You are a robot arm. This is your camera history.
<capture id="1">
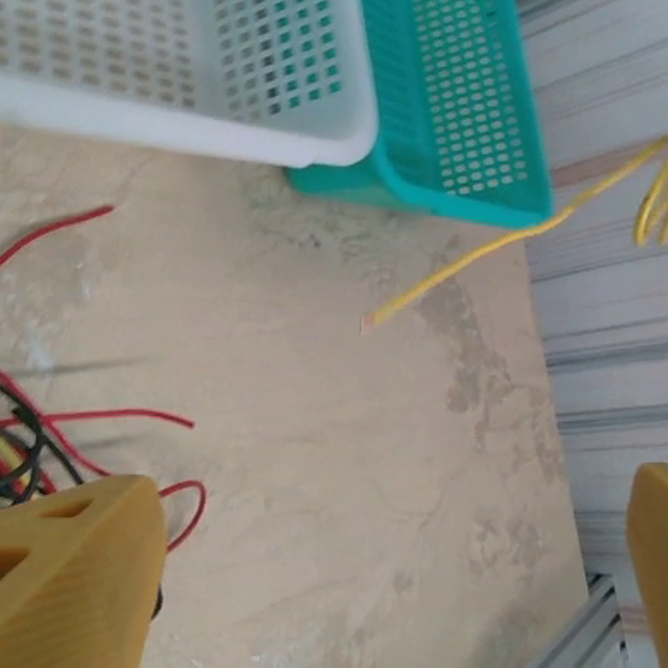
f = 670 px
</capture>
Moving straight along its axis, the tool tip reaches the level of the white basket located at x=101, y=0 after 33 centimeters.
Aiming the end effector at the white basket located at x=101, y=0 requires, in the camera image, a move up.
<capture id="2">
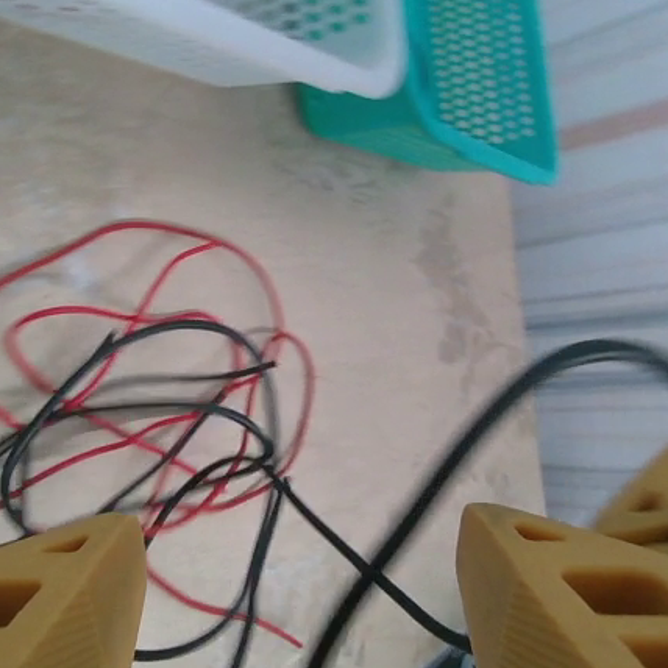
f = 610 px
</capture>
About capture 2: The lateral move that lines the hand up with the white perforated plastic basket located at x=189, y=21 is 4 centimeters to the left.
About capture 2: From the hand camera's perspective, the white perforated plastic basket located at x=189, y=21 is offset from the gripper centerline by 7 centimeters up.
